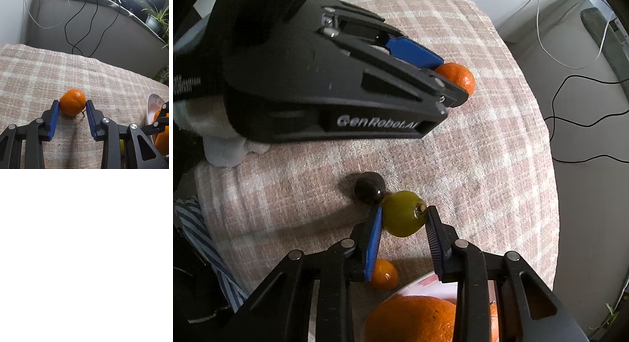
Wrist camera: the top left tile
Input: So how far away from us is the small mandarin seen at (72, 102) in this picture? Report lengths in mm. Roughly is fine.
Output: 110
Input: Tell me the width of the small mandarin seen at (72, 102) in the real world. Report lengths in mm. Roughly is fine.
Output: 33
Input: Looking at this photo, what's the depth of the plate seen at (150, 103)? Report lengths in mm. Roughly is fine.
Output: 167
Input: Give me the direct distance from the small mandarin seen at (72, 102) to the plate seen at (150, 103). Report lengths in mm. Roughly is fine.
Output: 199
